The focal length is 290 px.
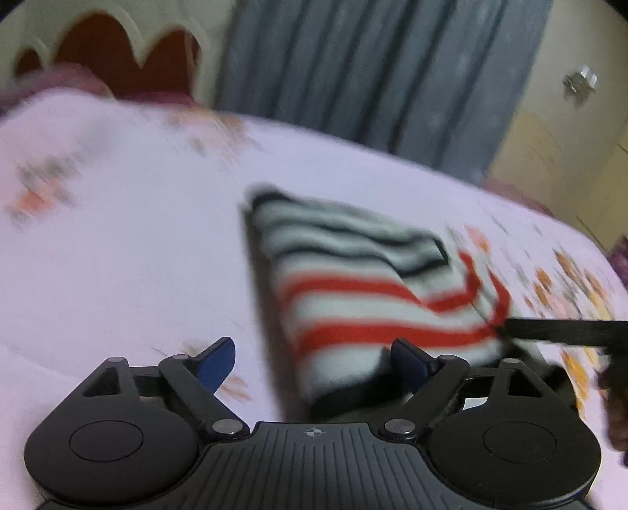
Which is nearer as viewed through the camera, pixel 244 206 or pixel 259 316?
pixel 259 316

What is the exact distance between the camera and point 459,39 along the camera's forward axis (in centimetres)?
98.5

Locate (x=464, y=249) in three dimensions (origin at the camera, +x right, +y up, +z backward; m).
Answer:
(0.183, 0.031, -0.338)

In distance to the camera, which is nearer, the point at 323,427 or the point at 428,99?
the point at 323,427

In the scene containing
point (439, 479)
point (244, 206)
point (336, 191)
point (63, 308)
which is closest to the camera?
point (439, 479)

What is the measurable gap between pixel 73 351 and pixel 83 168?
20.4cm

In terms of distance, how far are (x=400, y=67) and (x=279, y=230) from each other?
1.366 metres

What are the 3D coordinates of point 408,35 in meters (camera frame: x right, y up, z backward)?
(0.418, 1.095, -0.987)

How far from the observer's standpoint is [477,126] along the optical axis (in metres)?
1.320

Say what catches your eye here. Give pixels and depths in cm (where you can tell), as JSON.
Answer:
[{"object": "cream wardrobe", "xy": [607, 190]}, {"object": "pink floral bedsheet", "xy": [130, 255], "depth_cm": 16.9}]

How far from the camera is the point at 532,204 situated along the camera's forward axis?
188.0 cm

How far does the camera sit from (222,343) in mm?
124

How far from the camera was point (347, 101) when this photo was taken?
126.4cm

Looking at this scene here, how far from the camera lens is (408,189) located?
0.424 m

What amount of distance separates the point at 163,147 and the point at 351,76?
48.92 inches

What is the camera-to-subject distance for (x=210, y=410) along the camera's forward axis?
0.227 ft

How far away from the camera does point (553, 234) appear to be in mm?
624

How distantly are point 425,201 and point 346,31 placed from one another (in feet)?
3.828
